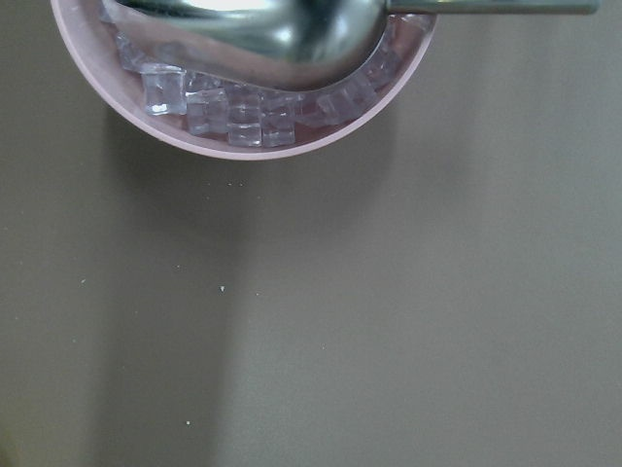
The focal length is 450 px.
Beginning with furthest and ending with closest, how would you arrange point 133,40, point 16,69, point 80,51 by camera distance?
point 16,69 > point 133,40 > point 80,51

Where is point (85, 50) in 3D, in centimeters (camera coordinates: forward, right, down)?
(23.3, -11.8, -9.5)

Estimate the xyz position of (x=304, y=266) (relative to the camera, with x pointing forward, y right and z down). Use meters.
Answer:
(0.320, -0.005, 0.024)

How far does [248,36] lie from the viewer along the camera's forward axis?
0.733ft

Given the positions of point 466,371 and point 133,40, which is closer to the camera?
point 133,40

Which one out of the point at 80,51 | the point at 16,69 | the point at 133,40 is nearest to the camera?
the point at 80,51

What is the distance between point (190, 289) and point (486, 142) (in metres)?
0.236

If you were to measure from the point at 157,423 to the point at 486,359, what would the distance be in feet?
0.783

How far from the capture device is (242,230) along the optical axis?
31.9 cm

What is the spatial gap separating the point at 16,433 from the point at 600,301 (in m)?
0.428

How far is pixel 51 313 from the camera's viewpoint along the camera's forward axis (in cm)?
31.7

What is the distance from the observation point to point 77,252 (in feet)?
1.039

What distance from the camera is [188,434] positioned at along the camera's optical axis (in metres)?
0.319

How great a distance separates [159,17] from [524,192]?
26.1 centimetres

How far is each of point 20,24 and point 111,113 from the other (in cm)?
8.9

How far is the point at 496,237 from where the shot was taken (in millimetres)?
322

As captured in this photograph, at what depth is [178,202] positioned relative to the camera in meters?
0.318

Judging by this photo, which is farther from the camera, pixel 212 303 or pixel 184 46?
pixel 212 303

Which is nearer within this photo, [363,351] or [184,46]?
[184,46]

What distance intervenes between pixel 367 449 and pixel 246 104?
25.1 centimetres

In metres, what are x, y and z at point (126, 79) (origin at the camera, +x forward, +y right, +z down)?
(0.255, -0.105, -0.087)

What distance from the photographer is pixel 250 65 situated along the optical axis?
0.234 metres

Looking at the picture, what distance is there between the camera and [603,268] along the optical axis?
1.062 ft
